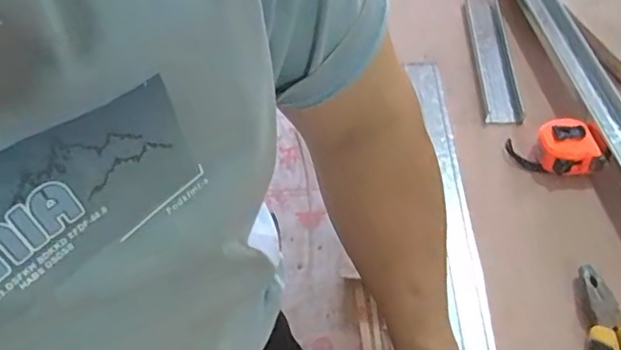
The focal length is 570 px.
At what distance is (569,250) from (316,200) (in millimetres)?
890

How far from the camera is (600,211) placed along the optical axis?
610mm

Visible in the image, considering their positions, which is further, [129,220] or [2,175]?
[129,220]

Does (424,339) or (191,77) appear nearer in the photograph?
(191,77)

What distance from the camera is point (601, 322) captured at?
0.521 m

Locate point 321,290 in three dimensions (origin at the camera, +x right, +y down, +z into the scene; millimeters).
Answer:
(29, 282, 1369)

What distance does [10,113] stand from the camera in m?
0.193

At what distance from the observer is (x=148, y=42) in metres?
0.215

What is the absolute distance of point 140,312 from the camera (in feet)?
0.898

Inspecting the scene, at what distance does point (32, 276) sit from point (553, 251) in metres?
0.519

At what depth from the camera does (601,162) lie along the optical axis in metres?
0.619

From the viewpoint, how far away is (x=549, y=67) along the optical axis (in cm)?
71.1

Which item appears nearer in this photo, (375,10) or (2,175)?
(2,175)

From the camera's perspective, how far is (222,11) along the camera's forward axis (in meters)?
0.232

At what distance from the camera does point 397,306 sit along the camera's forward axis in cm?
43.3

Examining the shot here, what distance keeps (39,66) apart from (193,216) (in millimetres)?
103

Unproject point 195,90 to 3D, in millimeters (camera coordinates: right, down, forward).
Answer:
(-46, -34, 240)

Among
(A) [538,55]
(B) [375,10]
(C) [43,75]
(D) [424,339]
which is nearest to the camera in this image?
(C) [43,75]

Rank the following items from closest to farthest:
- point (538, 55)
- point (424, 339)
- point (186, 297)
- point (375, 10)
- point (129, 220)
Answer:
point (129, 220) → point (186, 297) → point (375, 10) → point (424, 339) → point (538, 55)

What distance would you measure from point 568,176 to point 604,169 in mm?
40

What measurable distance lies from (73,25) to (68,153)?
48 mm

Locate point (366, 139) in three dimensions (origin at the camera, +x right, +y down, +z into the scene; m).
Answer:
(0.037, -0.022, 0.367)

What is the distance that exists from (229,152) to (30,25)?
10.8 centimetres
